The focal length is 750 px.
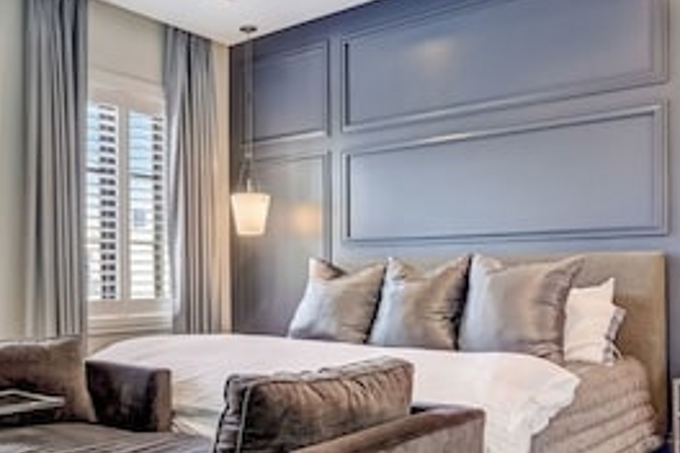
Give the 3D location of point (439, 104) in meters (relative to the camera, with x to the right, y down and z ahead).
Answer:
(0.63, -0.81, 5.20)

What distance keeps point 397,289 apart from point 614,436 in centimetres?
131

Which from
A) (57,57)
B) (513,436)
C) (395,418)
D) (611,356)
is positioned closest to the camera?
(395,418)

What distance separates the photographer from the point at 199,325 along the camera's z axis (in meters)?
5.76

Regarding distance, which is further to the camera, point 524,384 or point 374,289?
point 374,289

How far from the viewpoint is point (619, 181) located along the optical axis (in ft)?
14.8

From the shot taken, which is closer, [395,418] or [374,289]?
[395,418]

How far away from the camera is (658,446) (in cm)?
407

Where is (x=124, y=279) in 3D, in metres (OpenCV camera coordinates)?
(-1.61, 0.39, 5.36)

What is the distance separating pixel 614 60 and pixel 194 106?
3028mm

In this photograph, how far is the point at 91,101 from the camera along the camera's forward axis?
525 centimetres

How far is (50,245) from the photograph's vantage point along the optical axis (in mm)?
4649

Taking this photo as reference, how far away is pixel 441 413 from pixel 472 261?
7.27ft

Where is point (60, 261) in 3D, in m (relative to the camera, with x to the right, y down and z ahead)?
(-1.85, 0.23, 4.70)

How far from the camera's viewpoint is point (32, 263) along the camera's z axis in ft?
15.0

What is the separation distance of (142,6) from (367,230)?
2276 mm

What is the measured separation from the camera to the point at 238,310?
6.21 meters

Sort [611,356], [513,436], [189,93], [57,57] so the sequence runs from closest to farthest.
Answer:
[513,436] < [611,356] < [57,57] < [189,93]

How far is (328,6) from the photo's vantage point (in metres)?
5.52

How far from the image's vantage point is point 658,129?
439 cm

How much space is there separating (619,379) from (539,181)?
1444mm

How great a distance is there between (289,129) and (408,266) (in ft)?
6.26

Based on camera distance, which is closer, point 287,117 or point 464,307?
point 464,307
